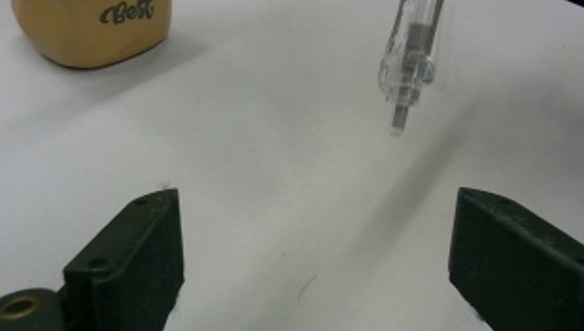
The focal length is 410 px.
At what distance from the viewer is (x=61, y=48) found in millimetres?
216

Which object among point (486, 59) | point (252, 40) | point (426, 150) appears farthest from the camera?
point (486, 59)

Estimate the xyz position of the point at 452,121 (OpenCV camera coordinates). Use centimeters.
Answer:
(10.3, -2.8, 26.6)

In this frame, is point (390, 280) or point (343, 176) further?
point (343, 176)

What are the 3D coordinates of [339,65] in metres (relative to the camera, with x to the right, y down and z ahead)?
(0.032, -0.068, 0.284)

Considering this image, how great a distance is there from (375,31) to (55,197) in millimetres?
255

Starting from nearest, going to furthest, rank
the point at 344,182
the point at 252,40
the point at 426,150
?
the point at 344,182, the point at 426,150, the point at 252,40

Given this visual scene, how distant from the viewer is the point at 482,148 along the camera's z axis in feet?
0.829

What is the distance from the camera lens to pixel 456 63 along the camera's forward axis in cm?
31.7

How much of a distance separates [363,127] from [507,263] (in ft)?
0.551

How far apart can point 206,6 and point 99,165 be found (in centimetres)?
16.4

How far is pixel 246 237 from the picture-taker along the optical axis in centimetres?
17.9

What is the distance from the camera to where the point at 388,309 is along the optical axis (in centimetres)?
16.8

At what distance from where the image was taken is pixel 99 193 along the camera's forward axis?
17.9 centimetres

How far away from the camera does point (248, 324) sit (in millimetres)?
153

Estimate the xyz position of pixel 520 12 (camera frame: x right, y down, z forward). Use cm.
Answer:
(22.1, -14.8, 40.5)

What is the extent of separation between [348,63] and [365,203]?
122 millimetres

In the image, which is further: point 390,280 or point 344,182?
point 344,182

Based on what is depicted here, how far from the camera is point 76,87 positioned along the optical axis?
0.221 meters

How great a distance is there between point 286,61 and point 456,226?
200 mm

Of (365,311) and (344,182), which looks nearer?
(365,311)

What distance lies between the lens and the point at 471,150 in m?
0.250

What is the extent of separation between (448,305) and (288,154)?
105 millimetres
